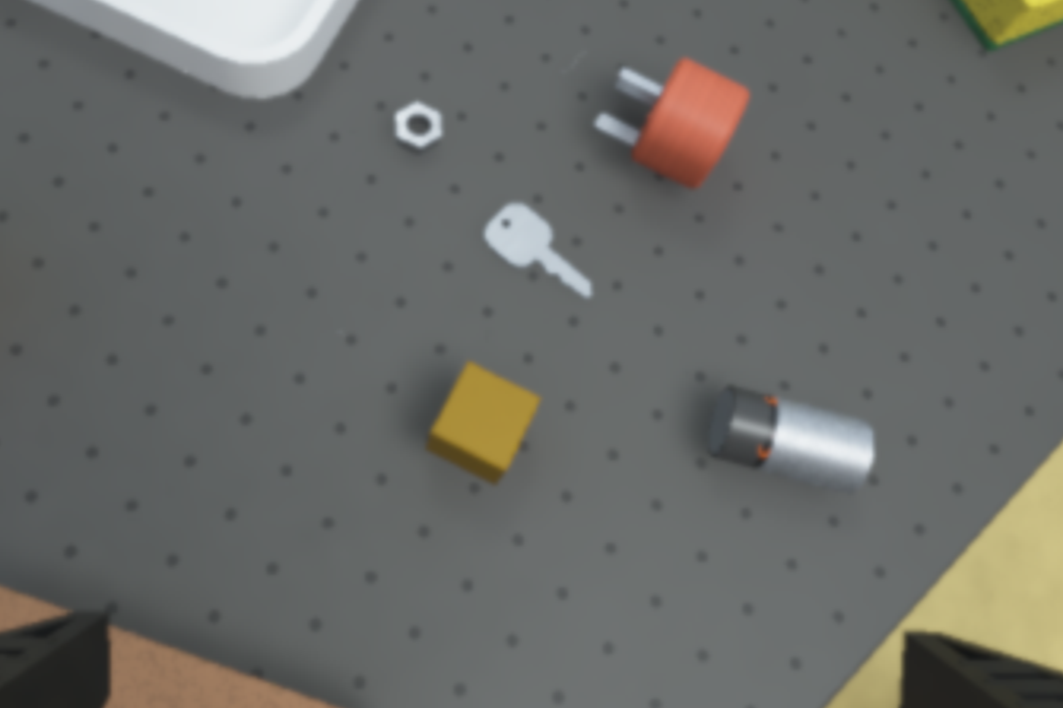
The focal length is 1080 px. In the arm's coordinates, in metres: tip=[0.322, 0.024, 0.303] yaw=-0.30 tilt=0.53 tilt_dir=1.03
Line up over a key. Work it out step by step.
Key: at (531, 246)
Spot straight below the gripper: (399, 685)
Gap right in the image ~ 0.040 m
Gap up in the image ~ 0.154 m
Image right, in the arm's axes = (cos(yaw), sin(yaw)) = (cos(-0.30), sin(-0.30)) = (0.955, -0.296)
Image up, in the arm's axes = (-sin(yaw), cos(yaw)) = (0.296, 0.955)
Move = gap right * image right + gap up * image up = 0.040 * (0.955, -0.296) + 0.154 * (0.296, 0.955) = (0.084, 0.135) m
Target = tip + move = (0.322, 0.024) + (0.084, 0.135) = (0.406, 0.159) m
Distance to move = sqrt(0.084**2 + 0.135**2) = 0.159 m
Lined up to begin with (within 0.02 m)? 0.159 >= 0.02, so no
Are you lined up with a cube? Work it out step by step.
Cube: at (483, 423)
Spot straight below the gripper: (399, 685)
Gap right in the image ~ 0.022 m
Gap up in the image ~ 0.079 m
Image right, in the arm's axes = (cos(yaw), sin(yaw)) = (cos(-0.30), sin(-0.30)) = (0.955, -0.296)
Image up, in the arm's axes = (-sin(yaw), cos(yaw)) = (0.296, 0.955)
Move = gap right * image right + gap up * image up = 0.022 * (0.955, -0.296) + 0.079 * (0.296, 0.955) = (0.044, 0.069) m
Target = tip + move = (0.322, 0.024) + (0.044, 0.069) = (0.366, 0.093) m
Distance to move = sqrt(0.044**2 + 0.069**2) = 0.082 m
Lined up (within 0.02 m)? 0.082 >= 0.02, so no
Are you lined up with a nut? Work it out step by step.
Nut: at (417, 119)
Spot straight below the gripper: (399, 685)
Gap right in the image ~ -0.005 m
Gap up in the image ~ 0.203 m
Image right, in the arm's axes = (cos(yaw), sin(yaw)) = (cos(-0.30), sin(-0.30)) = (0.955, -0.296)
Image up, in the arm's axes = (-sin(yaw), cos(yaw)) = (0.296, 0.955)
Move = gap right * image right + gap up * image up = -0.005 * (0.955, -0.296) + 0.203 * (0.296, 0.955) = (0.055, 0.195) m
Target = tip + move = (0.322, 0.024) + (0.055, 0.195) = (0.377, 0.219) m
Distance to move = sqrt(0.055**2 + 0.195**2) = 0.203 m
Lined up (within 0.02 m)? 0.203 >= 0.02, so no
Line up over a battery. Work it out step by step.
Battery: at (791, 439)
Spot straight below the gripper: (399, 685)
Gap right in the image ~ 0.127 m
Gap up in the image ~ 0.080 m
Image right, in the arm's axes = (cos(yaw), sin(yaw)) = (cos(-0.30), sin(-0.30)) = (0.955, -0.296)
Image up, in the arm's axes = (-sin(yaw), cos(yaw)) = (0.296, 0.955)
Move = gap right * image right + gap up * image up = 0.127 * (0.955, -0.296) + 0.080 * (0.296, 0.955) = (0.145, 0.039) m
Target = tip + move = (0.322, 0.024) + (0.145, 0.039) = (0.467, 0.063) m
Distance to move = sqrt(0.145**2 + 0.039**2) = 0.150 m
Lined up to begin with (within 0.02 m)? 0.150 >= 0.02, so no
